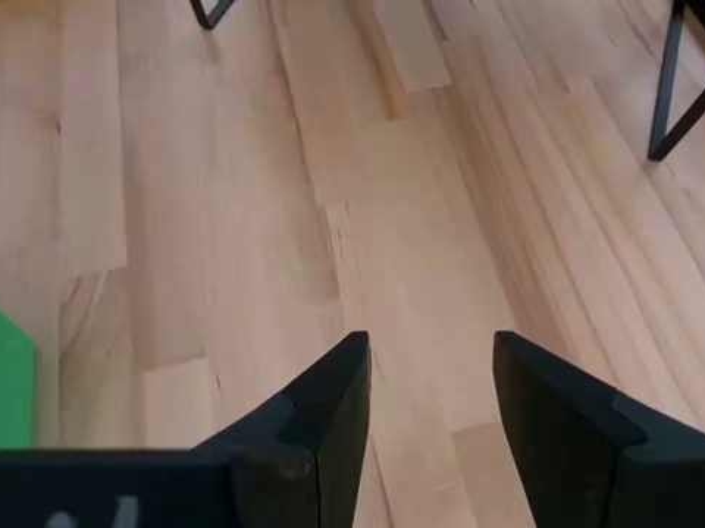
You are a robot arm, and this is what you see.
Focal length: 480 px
Estimate how far from the lens the spot at pixel (528,163) is.
36.6 centimeters
Estimate how far from the lens the spot at pixel (175,358) is.
31.6 centimeters
Estimate how far from the lens the spot at pixel (395,339) is.
31.4 centimeters
Estimate how far from the lens the spot at pixel (364,286) is.
33.0 centimeters
Estimate how far from the lens the spot at pixel (140,182) is.
37.2 centimeters
Estimate how far from the lens the spot at pixel (251,245) is.
34.6 centimeters
How far would I have to move to get from the spot at pixel (528,163) to the spot at pixel (237,157) in a straight line?
22.9 centimeters
How far from the camera would you say the spot at pixel (237,157) is?
37.9 centimeters
